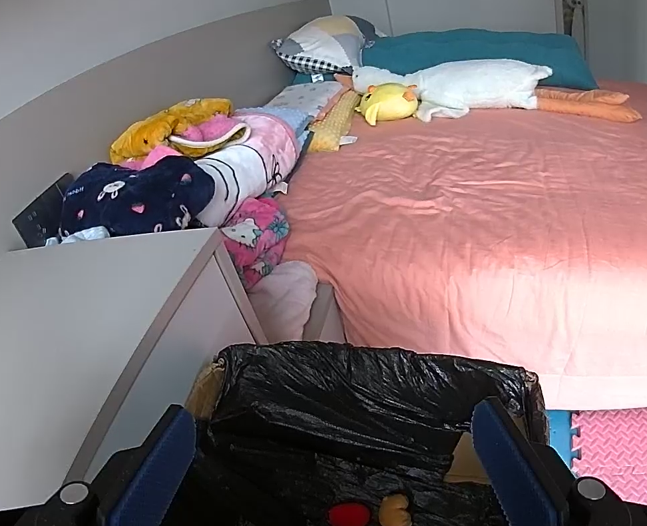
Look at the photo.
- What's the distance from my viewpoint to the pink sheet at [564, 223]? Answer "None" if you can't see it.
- approximately 0.752 m
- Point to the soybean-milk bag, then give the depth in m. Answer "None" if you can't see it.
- None
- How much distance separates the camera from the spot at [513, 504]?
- approximately 0.074 m
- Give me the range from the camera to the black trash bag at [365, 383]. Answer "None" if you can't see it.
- approximately 0.364 m
